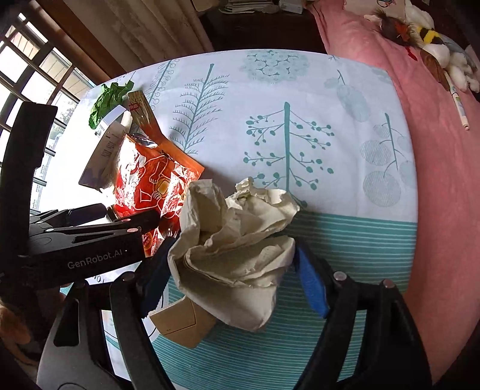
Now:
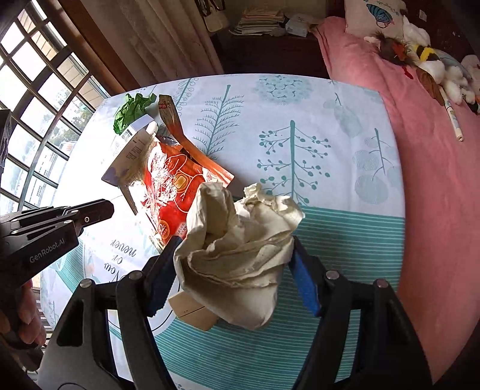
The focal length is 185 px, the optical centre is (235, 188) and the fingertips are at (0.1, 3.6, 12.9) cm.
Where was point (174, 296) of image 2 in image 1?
[157, 313]
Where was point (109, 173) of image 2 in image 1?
[86, 176]
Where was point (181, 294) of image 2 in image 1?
[164, 310]
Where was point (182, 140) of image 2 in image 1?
[160, 141]
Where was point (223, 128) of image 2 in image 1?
[204, 115]
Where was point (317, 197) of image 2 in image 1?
[318, 200]
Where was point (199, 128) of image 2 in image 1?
[178, 116]
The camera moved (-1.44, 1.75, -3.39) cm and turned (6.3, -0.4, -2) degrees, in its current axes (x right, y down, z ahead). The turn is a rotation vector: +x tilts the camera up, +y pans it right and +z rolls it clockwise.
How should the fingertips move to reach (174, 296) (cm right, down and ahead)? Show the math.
Same point in image 1: (157, 313)
Lens distortion: too large to triangulate
Estimated depth ≈ 13.9 cm
Right of the camera ≈ -5.5 cm
Down from the camera ≈ 9.8 cm
Offset = (right, down, depth) − fingertips = (-5.5, 9.8, 13.9) − (0.1, 3.6, 12.9) = (-5.6, 6.2, 1.0) cm
Is that point where the fingertips would close? no
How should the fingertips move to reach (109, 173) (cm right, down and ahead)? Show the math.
Same point in image 1: (86, 176)
Lens distortion: too large to triangulate
Estimated depth ≈ 21.2 cm
Right of the camera ≈ -17.3 cm
Down from the camera ≈ -2.0 cm
Offset = (right, down, depth) − fingertips = (-17.3, -2.0, 21.2) − (0.1, 3.6, 12.9) = (-17.4, -5.6, 8.3) cm
Is that point where the fingertips would close? no
